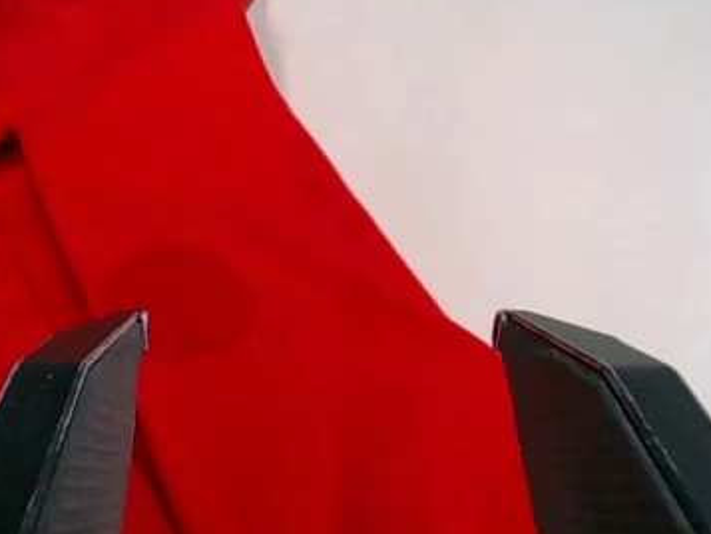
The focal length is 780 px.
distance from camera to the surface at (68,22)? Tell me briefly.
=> Maybe 321 millimetres.
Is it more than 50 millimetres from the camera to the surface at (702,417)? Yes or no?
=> yes
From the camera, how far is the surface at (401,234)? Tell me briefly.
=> Maybe 242 millimetres.
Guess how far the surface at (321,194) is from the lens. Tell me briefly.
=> I'd say 248 millimetres.
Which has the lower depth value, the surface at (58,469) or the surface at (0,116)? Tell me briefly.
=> The surface at (58,469) is closest.
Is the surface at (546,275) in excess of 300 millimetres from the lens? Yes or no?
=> no
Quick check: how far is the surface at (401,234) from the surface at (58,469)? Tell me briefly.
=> Just about 184 millimetres.
